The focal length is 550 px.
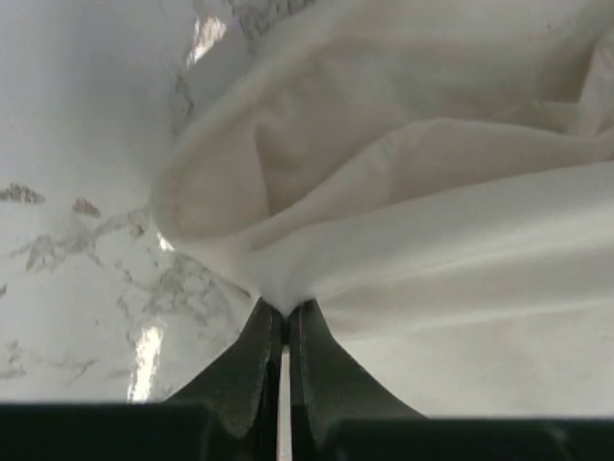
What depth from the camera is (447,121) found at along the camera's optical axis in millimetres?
187

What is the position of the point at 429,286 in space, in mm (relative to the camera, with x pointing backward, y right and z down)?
(-164, 36, 17)

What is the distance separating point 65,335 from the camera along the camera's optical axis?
0.20 metres

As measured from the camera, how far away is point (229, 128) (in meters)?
0.17

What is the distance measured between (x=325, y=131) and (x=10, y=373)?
0.14 m

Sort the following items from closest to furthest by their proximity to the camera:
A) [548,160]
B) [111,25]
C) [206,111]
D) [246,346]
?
[246,346]
[111,25]
[206,111]
[548,160]

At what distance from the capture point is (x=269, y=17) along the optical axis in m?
0.16

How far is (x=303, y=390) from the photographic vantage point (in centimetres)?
8.2

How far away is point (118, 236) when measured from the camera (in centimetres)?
18.2

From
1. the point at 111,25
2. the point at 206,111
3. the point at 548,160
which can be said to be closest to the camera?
the point at 111,25

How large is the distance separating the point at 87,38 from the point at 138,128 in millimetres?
29

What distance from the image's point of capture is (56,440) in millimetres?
32

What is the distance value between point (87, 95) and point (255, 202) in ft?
0.20

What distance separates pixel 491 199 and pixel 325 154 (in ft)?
0.19

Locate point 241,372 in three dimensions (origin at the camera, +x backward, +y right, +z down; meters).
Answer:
(-0.088, -0.011, 0.023)

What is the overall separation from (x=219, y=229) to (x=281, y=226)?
2.8cm

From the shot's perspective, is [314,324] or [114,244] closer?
[314,324]

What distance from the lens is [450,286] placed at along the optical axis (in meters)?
0.17

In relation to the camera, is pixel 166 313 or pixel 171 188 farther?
pixel 166 313

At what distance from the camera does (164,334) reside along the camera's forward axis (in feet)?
0.70

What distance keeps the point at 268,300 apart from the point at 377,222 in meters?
0.04

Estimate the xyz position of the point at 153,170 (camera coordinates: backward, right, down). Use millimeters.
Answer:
(-174, -49, -19)

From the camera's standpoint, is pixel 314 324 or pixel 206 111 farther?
pixel 206 111
